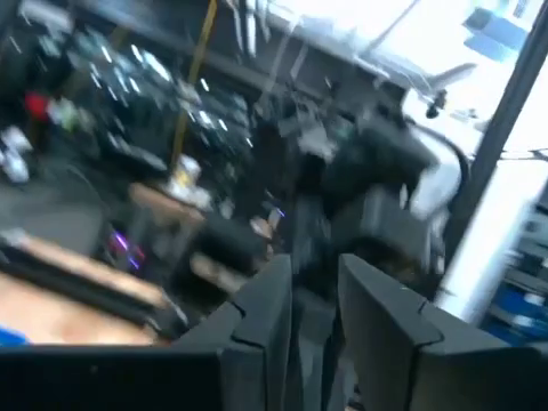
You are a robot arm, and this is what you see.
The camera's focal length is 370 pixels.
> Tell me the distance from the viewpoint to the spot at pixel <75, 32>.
About 153.0 in.
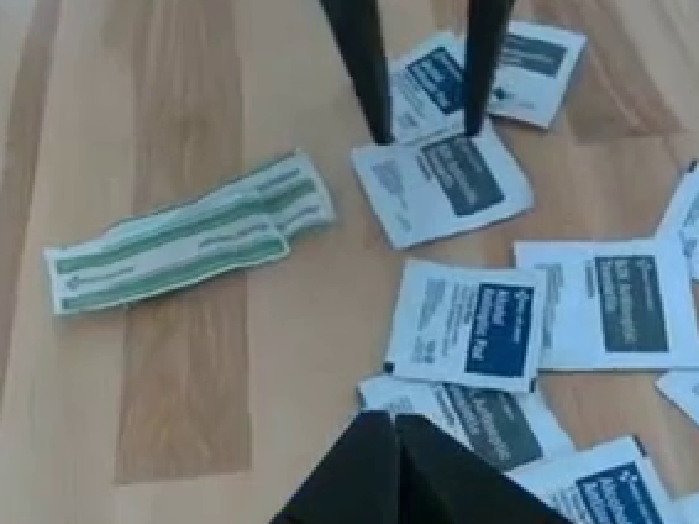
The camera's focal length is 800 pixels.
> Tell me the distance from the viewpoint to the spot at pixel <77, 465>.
About 10.3 in.
